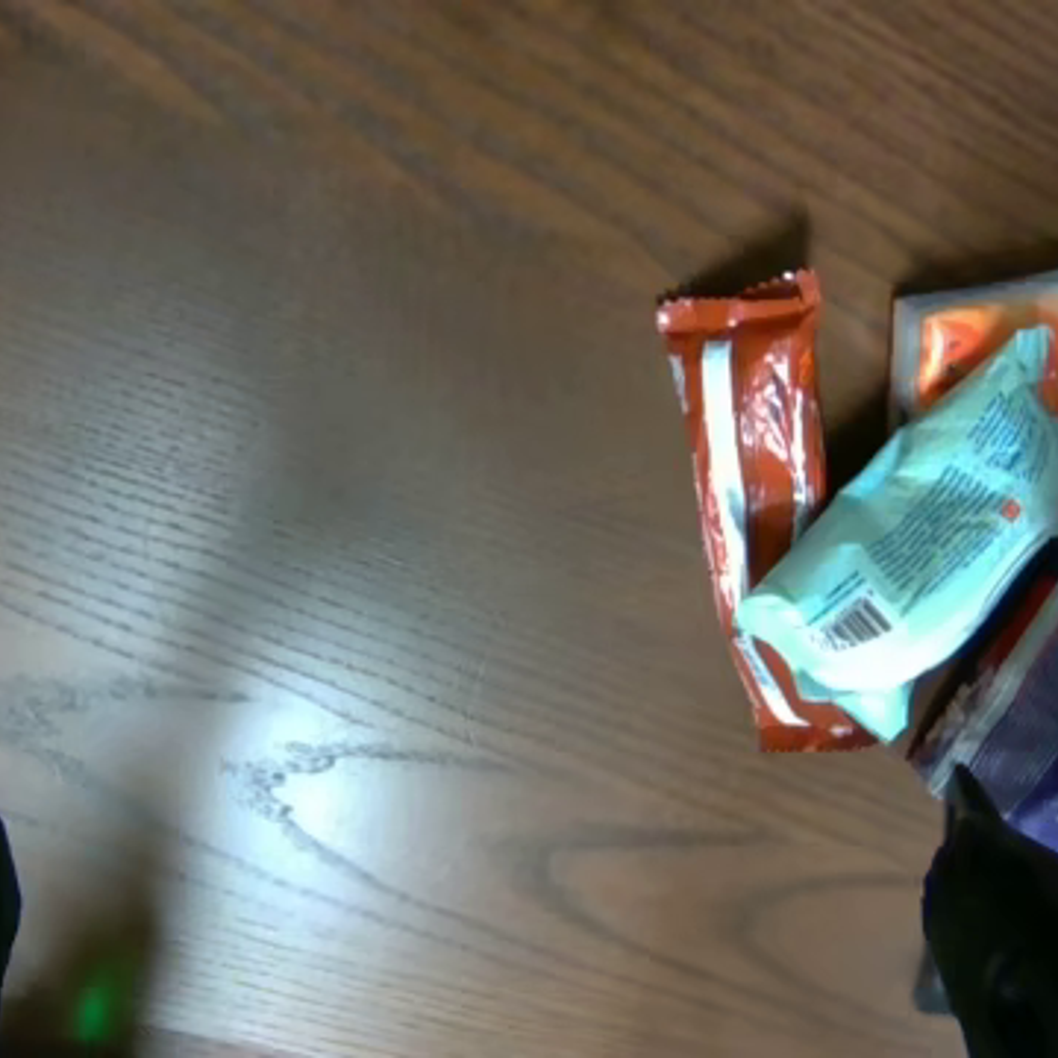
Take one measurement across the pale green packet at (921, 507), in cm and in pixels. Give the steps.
Physical size ≈ 5.5 cm
Edge pixels: (871, 462), (1006, 584)
Size in pixels = √((1006 - 871)² + (584 - 462)²) = 182 px
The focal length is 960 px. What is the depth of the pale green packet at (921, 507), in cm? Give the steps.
Depth = focal length · physical size / size in pixels = 960 · 5.5 / 182 = 29.0 cm
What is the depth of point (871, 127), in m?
0.299
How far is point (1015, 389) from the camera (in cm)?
29.1
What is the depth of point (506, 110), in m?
0.288
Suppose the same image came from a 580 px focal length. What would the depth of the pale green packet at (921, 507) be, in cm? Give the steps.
Depth = focal length · physical size / size in pixels = 580 · 5.5 / 182 = 17.5 cm
